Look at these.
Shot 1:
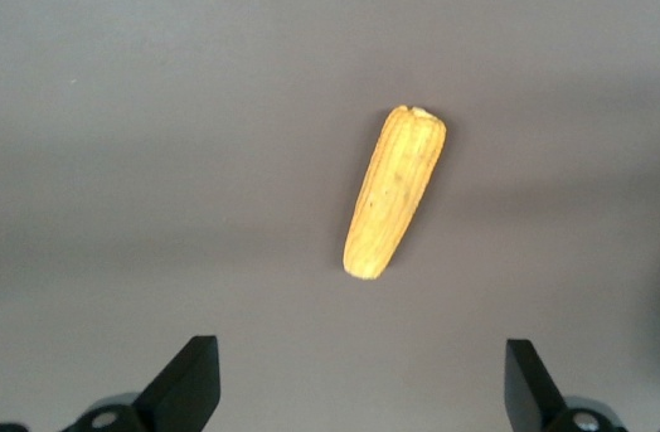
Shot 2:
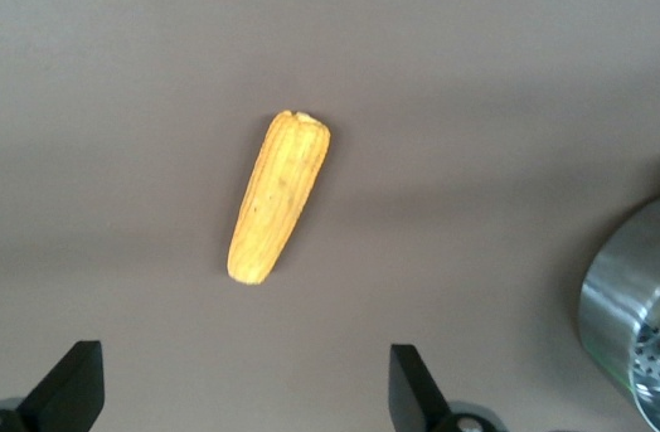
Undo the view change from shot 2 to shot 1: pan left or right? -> right
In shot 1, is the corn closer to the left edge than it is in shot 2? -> no
